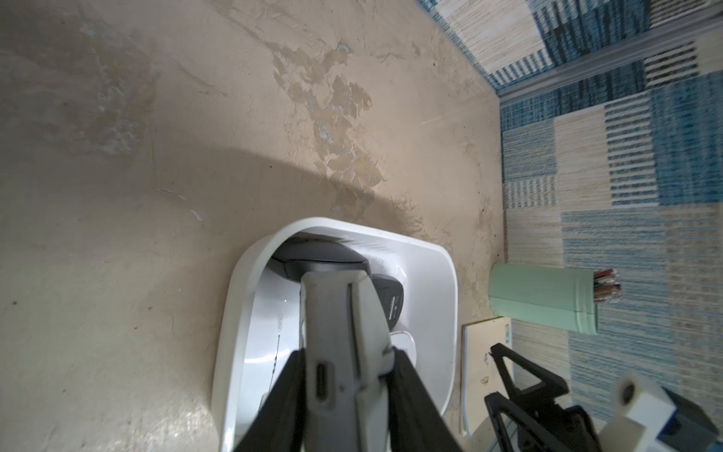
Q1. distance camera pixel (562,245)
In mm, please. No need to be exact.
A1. 571 mm

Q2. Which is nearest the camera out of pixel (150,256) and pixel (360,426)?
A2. Pixel (360,426)

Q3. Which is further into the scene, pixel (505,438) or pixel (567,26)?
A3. Pixel (567,26)

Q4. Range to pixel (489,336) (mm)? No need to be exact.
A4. 493 mm

